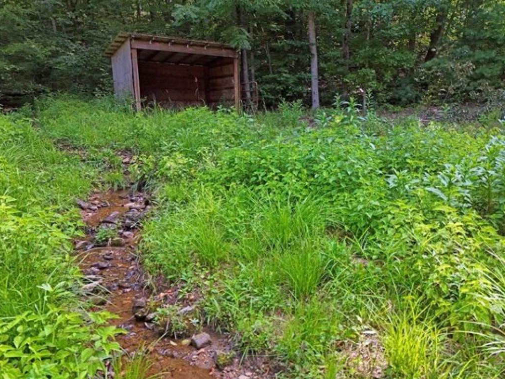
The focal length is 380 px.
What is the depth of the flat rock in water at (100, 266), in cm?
314.6
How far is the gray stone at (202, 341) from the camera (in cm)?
239.3
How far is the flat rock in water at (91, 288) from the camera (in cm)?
274.6
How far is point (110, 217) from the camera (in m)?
3.939
